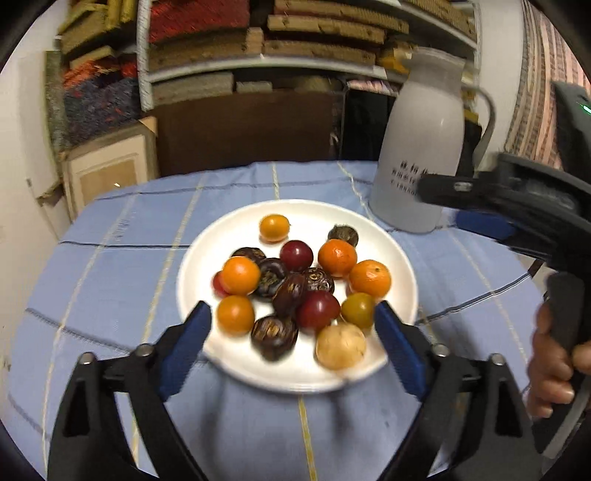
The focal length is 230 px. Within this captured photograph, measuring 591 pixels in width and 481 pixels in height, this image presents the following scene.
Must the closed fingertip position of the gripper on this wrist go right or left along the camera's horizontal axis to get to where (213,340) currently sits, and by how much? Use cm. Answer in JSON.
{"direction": "left", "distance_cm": 6.8}

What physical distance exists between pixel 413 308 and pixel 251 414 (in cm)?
17.6

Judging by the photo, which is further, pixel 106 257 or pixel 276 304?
pixel 106 257

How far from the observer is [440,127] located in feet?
0.774

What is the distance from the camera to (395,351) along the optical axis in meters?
0.084

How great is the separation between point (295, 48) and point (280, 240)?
94.4 cm

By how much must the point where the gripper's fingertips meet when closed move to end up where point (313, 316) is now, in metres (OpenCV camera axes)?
(0.018, 0.026, 0.052)

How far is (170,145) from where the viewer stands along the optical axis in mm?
861

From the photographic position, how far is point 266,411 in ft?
0.494

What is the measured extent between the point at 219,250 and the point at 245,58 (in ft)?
3.047

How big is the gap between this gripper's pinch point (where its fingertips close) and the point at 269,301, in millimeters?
107

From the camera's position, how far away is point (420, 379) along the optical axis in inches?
2.39

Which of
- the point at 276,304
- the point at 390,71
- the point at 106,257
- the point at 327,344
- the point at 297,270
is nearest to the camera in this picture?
the point at 327,344

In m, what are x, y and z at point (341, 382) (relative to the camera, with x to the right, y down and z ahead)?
(0.037, 0.102, 0.143)

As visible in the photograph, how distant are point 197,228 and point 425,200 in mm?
311

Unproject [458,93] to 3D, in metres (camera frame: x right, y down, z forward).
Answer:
(0.238, -0.215, 0.205)

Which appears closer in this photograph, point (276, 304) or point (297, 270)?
point (276, 304)

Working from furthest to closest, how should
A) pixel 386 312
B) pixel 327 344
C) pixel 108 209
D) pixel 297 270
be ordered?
pixel 108 209 → pixel 297 270 → pixel 327 344 → pixel 386 312

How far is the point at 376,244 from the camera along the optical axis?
0.279 m

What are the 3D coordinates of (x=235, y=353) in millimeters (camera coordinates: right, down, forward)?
(-49, 95, 176)

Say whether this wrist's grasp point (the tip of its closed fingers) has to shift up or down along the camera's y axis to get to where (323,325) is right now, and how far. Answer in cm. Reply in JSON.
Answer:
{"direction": "down", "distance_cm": 3.4}

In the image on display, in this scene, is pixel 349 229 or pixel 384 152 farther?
pixel 384 152

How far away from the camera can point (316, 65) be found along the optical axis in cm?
78.9

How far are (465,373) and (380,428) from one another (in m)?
0.139

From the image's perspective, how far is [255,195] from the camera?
0.404 meters

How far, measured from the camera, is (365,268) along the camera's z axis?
21.7 centimetres

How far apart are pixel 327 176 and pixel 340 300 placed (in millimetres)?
307
